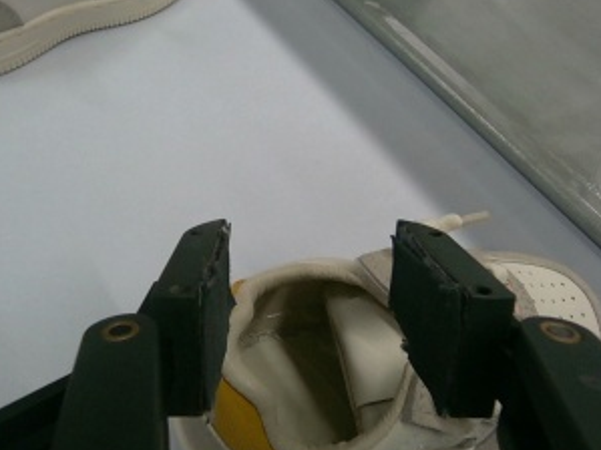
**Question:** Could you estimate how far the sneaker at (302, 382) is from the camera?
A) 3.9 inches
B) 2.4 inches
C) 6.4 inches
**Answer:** C) 6.4 inches

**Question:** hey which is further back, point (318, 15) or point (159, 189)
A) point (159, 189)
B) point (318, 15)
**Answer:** B) point (318, 15)

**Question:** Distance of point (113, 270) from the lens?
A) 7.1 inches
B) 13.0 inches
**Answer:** A) 7.1 inches

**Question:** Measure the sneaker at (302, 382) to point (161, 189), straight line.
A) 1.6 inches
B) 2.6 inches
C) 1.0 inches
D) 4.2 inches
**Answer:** D) 4.2 inches

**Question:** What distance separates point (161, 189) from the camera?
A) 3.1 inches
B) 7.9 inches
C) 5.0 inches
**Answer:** B) 7.9 inches

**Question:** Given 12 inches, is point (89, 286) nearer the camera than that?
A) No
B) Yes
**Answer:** B) Yes

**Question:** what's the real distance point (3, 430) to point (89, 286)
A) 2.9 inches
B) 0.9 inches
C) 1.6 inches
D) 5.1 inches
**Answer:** D) 5.1 inches

